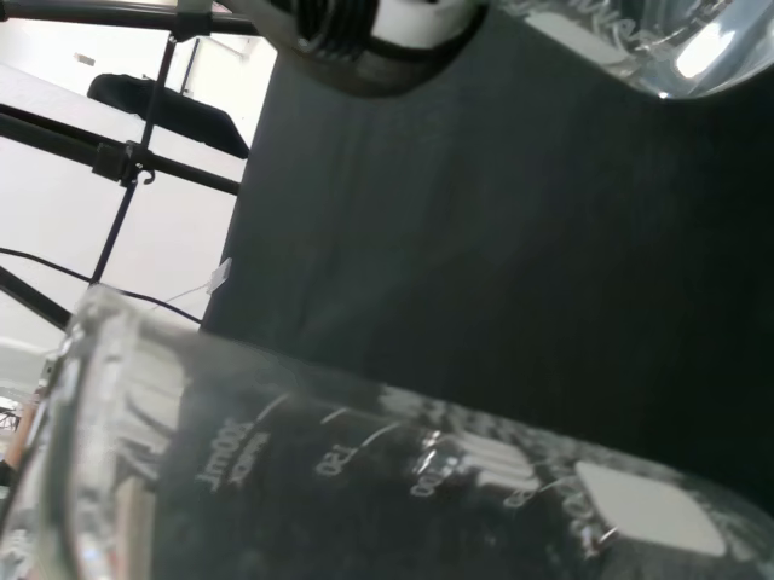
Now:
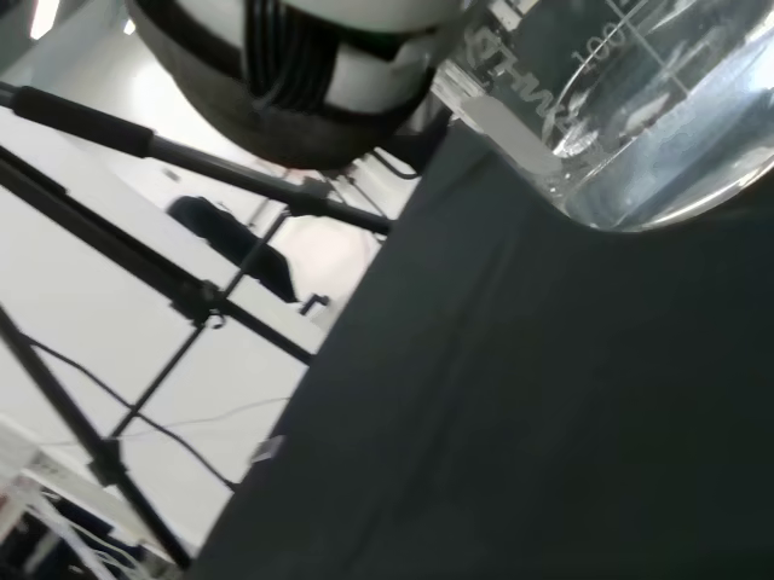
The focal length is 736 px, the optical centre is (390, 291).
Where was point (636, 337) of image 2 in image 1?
[491, 23]
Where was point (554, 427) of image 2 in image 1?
[434, 141]
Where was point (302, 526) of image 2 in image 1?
[257, 323]
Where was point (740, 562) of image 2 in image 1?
[584, 183]
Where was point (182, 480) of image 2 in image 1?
hidden
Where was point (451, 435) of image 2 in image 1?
[356, 191]
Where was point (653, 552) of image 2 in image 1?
[517, 209]
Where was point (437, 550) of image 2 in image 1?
[357, 292]
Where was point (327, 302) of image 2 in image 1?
hidden
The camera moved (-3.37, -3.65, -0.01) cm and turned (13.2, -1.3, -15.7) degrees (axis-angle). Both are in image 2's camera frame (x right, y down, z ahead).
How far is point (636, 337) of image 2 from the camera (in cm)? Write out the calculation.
In image 1: (491, 23)
Lens distortion: small
Without the rotation = (491, 23) rotated by (-13.2, 1.3, 15.7) degrees = (546, 238)
Disparity in y = 238 - 337 = -99 px
Pixels from centre = 238 - 291 = -53 px
Depth = (focal length * move down - pixels from centre * move ahead) / disparity = (736 * (-3.65) - (-53) * (-0.01)) / (-99) = (-2686.4 - 0.53) / (-99) = -2686.93 / (-99) = 27.1 cm
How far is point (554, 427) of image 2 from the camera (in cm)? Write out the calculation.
In image 1: (434, 141)
Lens distortion: small
Without the rotation = (434, 141) rotated by (-13.2, 1.3, 15.7) degrees = (465, 330)
Disparity in y = 330 - 427 = -97 px
Pixels from centre = 330 - 291 = 39 px
Depth = (focal length * move down - pixels from centre * move ahead) / disparity = (736 * (-3.65) - 39 * (-0.01)) / (-97) = (-2686.4 - (-0.39)) / (-97) = -2686.01 / (-97) = 27.7 cm
